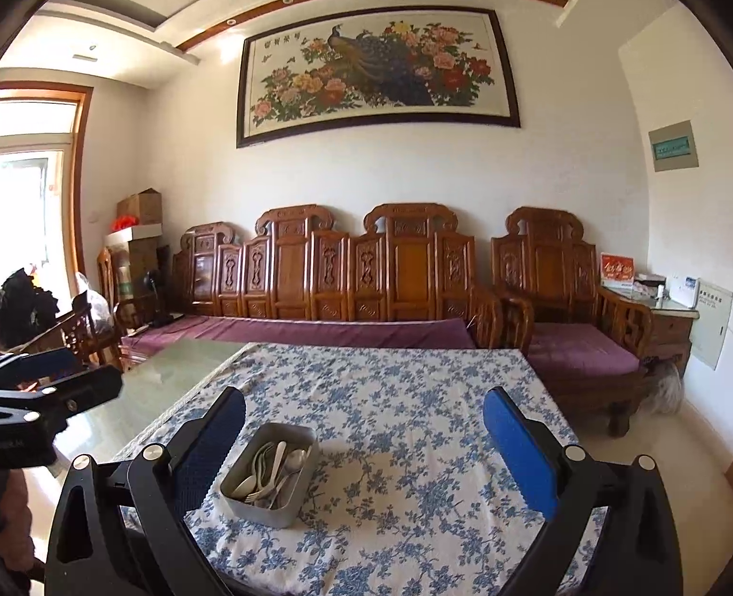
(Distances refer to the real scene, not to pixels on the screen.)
**dist the spot at pixel (485, 354) to the spot at pixel (204, 535)?**
Around 0.91m.

**What is the true 3D distance from the spot at pixel (508, 77) to the spot at pixel (517, 219)?**
About 0.95m, straight-line.

**In three-dimensional space, how far apart are the spot at pixel (194, 402) and the spot at pixel (284, 215)?**
It's about 1.32m.

